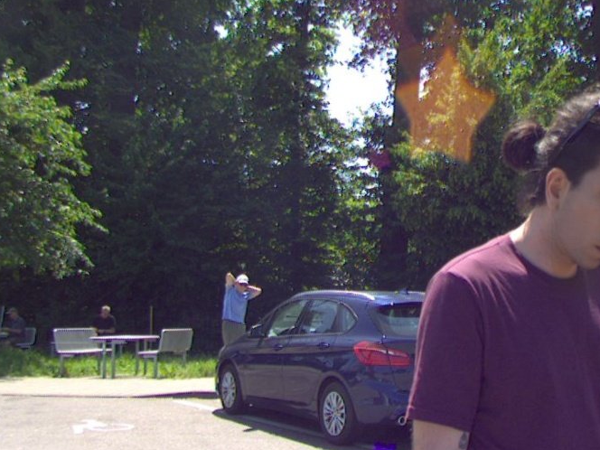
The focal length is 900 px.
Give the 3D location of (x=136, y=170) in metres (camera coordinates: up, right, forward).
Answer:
(1.52, -4.76, 27.36)

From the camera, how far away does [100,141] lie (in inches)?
1095

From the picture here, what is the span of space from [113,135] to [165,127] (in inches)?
62.4

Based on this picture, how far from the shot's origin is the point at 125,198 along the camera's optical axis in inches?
1068

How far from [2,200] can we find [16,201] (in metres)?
0.65

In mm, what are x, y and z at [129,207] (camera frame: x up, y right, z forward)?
(457, -5070, 27757)

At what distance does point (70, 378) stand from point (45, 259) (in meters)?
3.51

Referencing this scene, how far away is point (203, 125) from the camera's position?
1231 inches

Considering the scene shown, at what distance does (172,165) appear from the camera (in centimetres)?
2653

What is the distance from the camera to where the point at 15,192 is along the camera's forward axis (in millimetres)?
18551

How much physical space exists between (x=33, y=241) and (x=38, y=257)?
1051mm

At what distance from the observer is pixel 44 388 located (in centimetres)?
1442

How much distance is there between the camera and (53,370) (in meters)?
17.7

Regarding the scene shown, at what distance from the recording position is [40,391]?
14028 millimetres

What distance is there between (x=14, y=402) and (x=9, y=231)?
20.9 ft

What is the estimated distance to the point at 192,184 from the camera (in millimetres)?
29093

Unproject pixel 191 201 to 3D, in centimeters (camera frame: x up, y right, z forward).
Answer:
(69, -367, 3134)
